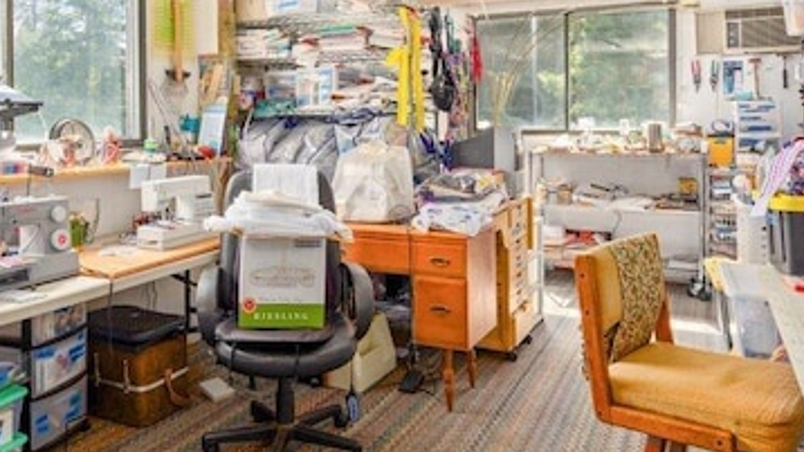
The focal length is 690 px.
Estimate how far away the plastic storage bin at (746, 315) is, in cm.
221.9
